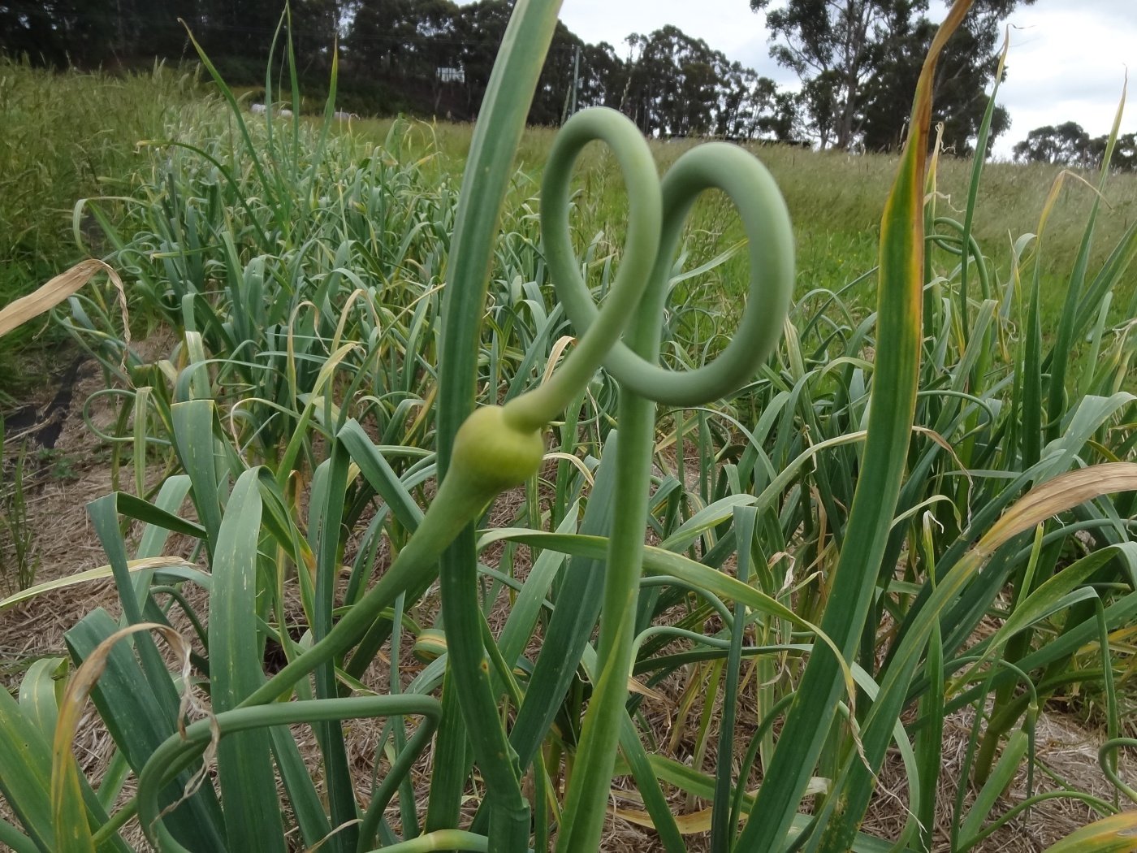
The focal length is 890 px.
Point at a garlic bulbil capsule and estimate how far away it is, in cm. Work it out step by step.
Pixel: (496, 452)
Edges: (454, 443), (542, 460)
Size in pixels = √((542 − 454)² + (460 − 443)²) = 90 px
Real size ≈ 2.1 cm
Depth = focal length × real size / size in pixels = 890 × 2.1 / 90 = 20.8 cm
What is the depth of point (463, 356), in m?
0.26
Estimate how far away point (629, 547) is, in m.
0.28
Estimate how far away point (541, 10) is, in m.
0.25
